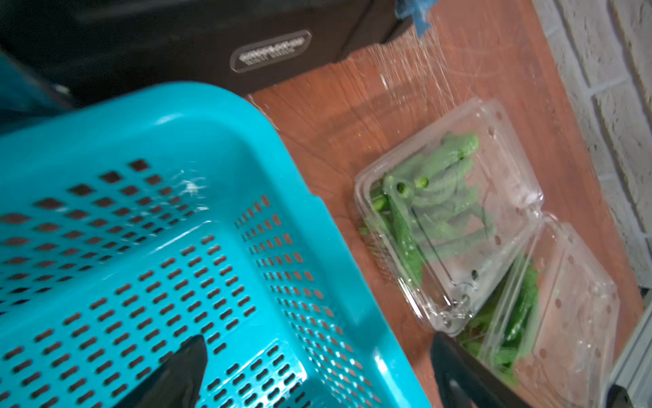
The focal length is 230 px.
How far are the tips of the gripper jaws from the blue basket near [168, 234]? 13.3 cm.
